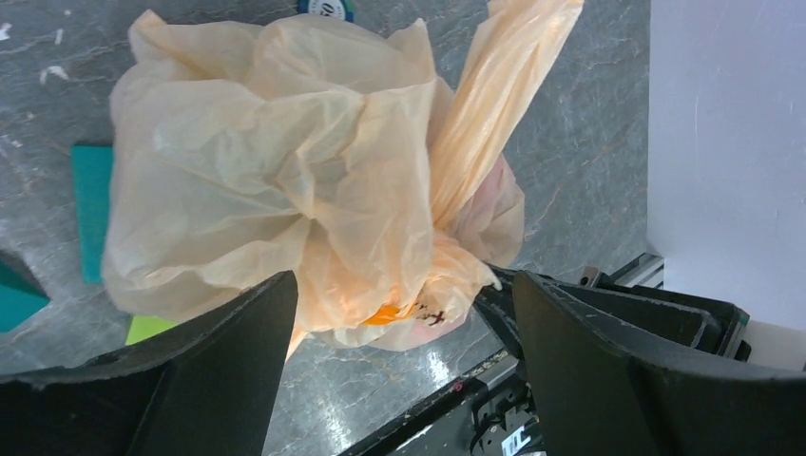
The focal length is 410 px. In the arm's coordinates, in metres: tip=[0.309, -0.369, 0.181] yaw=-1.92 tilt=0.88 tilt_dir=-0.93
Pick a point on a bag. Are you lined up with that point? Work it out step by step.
Bag: at (286, 171)
Where the gripper would land if it went straight down: (382, 270)
Error right in the image ≈ -0.031 m
Error up in the image ≈ 0.038 m
Image right, in the arm's axes = (cos(yaw), sin(yaw)) = (cos(-1.92), sin(-1.92)) = (-0.342, -0.940)
Image up, in the arm's axes = (-sin(yaw), cos(yaw)) = (0.940, -0.342)
Move = error right * image right + error up * image up = -0.031 * (-0.342, -0.940) + 0.038 * (0.940, -0.342) = (0.046, 0.016) m
Goal = tip + move = (0.309, -0.369) + (0.046, 0.016) = (0.355, -0.353) m
Length of the move = sqrt(0.046^2 + 0.016^2) = 0.049 m
Lined up (within 0.02 m)? 0.049 >= 0.02, so no
